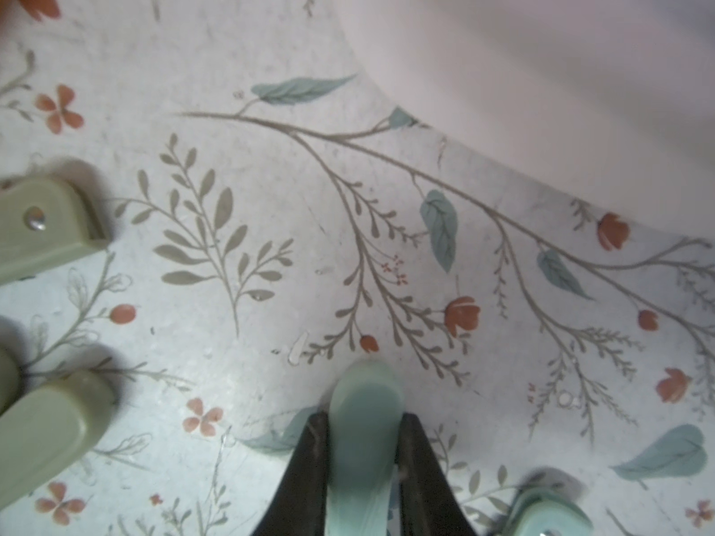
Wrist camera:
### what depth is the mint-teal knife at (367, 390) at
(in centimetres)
9.0

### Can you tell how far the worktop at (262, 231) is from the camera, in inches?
3.6

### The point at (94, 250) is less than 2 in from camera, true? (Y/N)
N

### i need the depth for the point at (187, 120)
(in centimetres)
8.6

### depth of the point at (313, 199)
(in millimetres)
90

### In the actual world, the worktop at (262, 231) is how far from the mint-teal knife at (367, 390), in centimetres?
5.4

